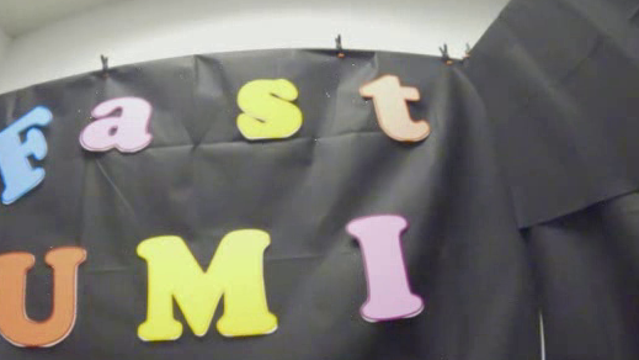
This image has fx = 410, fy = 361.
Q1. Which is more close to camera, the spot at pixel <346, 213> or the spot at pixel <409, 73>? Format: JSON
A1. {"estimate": "spot at pixel <346, 213>"}

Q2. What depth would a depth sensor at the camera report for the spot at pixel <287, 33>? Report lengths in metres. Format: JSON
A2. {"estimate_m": 1.50}

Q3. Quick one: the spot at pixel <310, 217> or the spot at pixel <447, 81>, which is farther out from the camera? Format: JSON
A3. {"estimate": "spot at pixel <447, 81>"}

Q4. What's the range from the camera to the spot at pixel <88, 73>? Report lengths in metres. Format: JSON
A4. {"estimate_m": 1.23}

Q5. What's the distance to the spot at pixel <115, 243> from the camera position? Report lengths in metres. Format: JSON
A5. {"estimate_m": 0.95}

